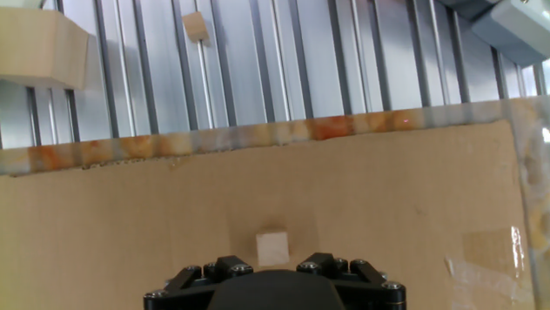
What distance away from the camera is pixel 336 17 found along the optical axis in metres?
0.41

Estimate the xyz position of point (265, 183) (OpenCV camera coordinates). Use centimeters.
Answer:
(-0.9, 2.8, 39.1)

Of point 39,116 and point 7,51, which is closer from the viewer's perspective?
point 7,51

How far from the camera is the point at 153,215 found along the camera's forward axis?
39.0cm

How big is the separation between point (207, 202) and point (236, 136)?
72 millimetres

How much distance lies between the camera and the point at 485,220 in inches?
15.30

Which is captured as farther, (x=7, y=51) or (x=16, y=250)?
(x=16, y=250)

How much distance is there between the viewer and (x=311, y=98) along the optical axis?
1.322 feet

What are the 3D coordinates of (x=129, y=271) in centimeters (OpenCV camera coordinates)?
(-14.3, 11.4, 38.7)

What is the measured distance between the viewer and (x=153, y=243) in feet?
1.27

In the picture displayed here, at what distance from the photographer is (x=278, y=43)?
1.332 feet

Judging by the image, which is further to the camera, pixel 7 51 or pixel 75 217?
pixel 75 217

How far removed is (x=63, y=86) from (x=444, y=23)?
1.272 ft

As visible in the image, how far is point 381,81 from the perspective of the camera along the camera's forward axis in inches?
15.88

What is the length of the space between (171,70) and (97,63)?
0.08 m

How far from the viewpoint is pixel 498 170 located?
392 mm

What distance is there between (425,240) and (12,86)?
445 millimetres

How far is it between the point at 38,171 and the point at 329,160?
292 mm

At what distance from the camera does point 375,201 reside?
38.9 centimetres

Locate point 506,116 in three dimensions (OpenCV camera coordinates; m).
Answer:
(0.234, -0.039, 0.399)

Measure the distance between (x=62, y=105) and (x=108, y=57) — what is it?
0.223 feet
